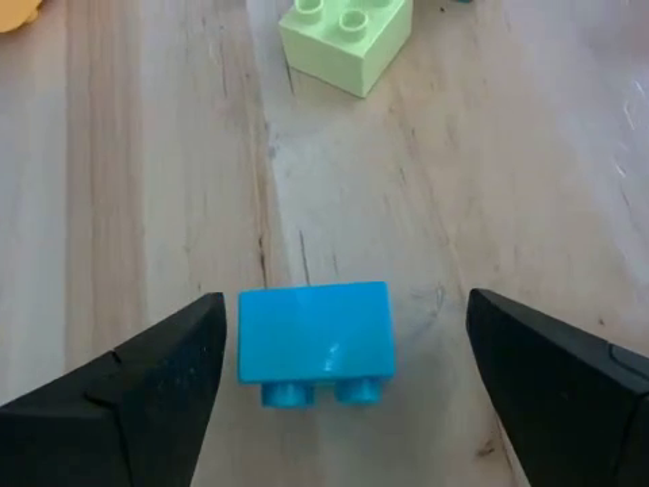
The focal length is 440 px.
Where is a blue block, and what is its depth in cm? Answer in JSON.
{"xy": [315, 342], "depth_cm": 8.9}
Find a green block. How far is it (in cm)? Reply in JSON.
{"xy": [345, 34], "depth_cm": 13.1}
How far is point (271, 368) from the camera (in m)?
0.089
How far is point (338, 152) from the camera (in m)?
0.142
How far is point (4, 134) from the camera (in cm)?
16.4
